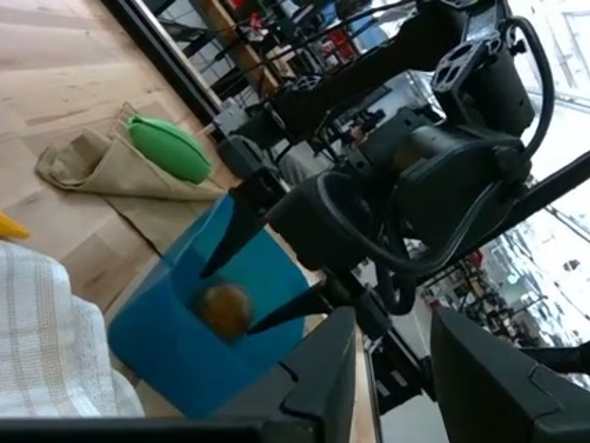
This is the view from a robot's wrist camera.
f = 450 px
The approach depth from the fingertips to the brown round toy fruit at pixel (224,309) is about 8in.
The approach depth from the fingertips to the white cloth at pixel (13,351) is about 3in.
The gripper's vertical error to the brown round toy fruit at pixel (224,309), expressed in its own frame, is 4in down.
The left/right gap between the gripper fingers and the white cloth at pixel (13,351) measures 7in to the left.
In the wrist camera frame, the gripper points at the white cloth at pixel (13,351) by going down.
